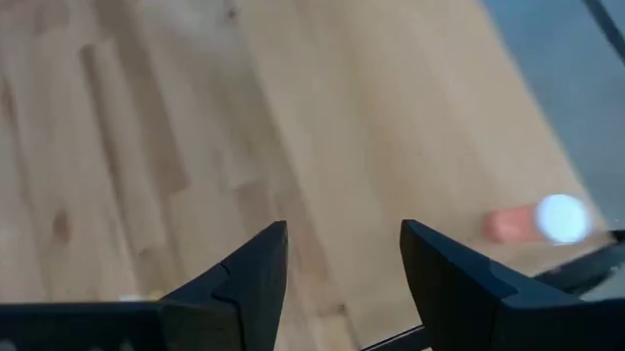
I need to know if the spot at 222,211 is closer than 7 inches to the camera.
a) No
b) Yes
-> a
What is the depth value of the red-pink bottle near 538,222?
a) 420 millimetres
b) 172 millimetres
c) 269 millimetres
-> b
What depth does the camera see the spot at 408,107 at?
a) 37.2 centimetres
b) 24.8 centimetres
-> b
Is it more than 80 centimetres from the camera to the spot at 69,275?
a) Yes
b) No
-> b
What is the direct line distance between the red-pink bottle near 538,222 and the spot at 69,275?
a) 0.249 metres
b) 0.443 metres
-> b
